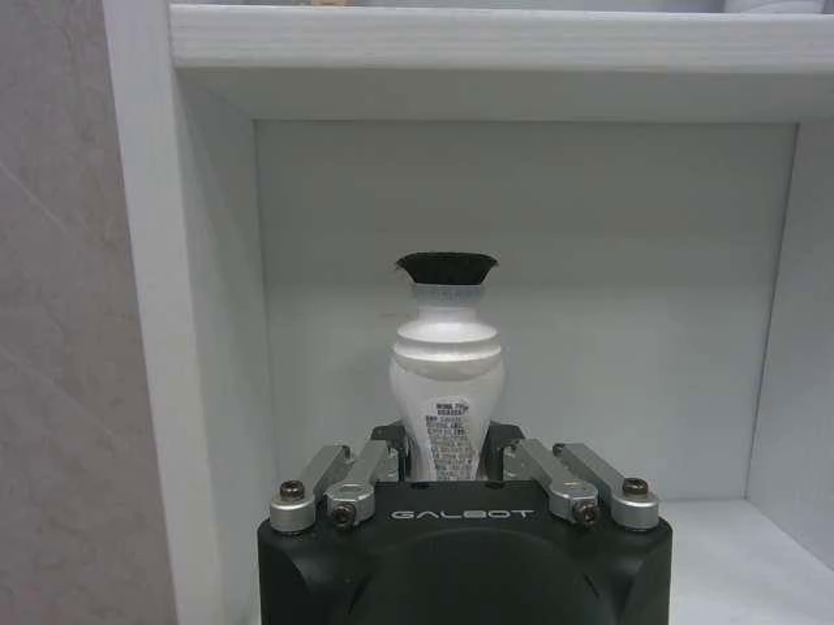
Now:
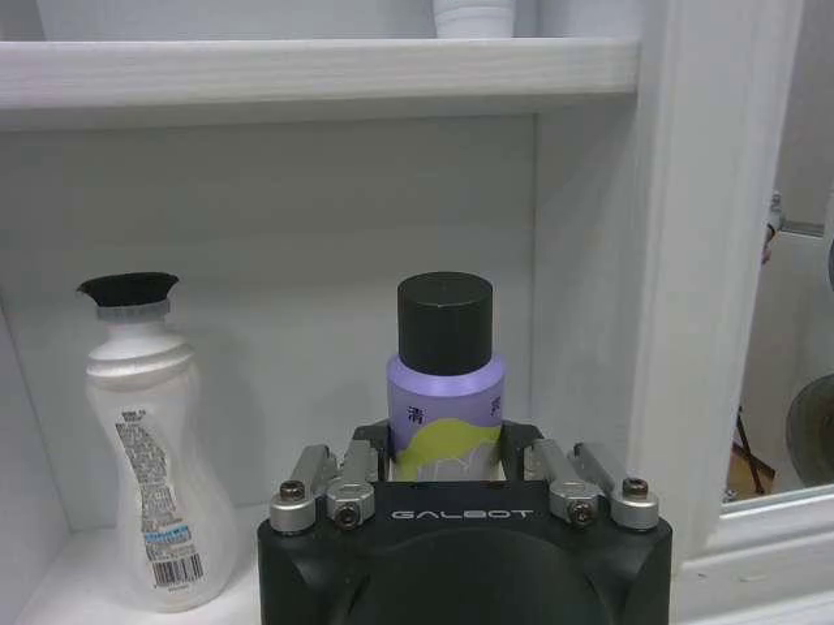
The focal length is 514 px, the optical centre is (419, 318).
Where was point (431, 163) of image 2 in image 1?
[685, 167]
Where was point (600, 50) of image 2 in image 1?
out of view
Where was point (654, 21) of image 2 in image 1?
out of view
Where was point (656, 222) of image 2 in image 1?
out of view
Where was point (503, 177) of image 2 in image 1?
[756, 186]
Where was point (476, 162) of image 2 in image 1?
[729, 168]
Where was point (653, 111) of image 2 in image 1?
out of view
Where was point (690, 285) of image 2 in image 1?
out of view
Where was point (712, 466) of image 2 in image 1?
out of view
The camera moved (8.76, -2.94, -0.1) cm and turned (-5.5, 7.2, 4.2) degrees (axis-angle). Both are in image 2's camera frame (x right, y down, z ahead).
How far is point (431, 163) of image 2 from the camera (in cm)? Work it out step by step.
In image 1: (685, 167)
Lens distortion: small
Without the rotation = (685, 167) rotated by (5.5, -7.2, -4.2) degrees = (602, 105)
Disparity in x = 602 - 431 = 171 px
Pixels from centre = 602 - 419 = 183 px
Depth = (focal length * move right - pixels from centre * move ahead) / disparity = (514 * 8.76 - 183 * (-0.1)) / 171 = (4502.64 - (-18.3)) / 171 = 4520.94 / 171 = 26.4 cm
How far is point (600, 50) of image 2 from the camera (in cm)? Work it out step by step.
In image 1: out of view, so can't triangulate
Estimated depth: about 17.1 cm
